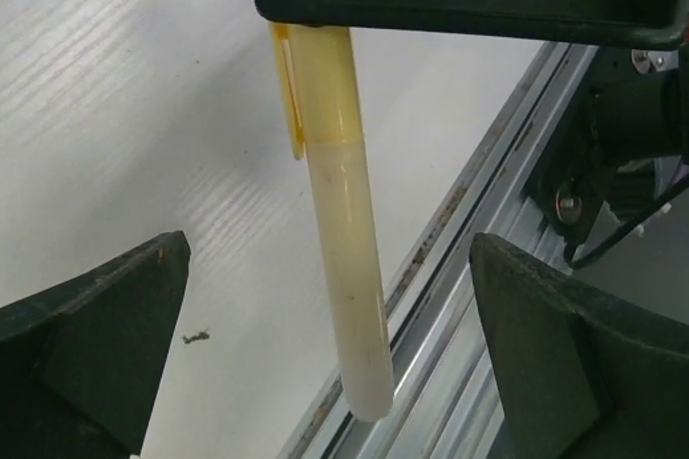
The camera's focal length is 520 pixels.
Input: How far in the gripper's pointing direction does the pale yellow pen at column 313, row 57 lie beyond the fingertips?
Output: 0.5 in.
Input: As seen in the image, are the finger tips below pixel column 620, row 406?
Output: No.
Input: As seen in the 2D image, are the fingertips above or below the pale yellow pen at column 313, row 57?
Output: Below.
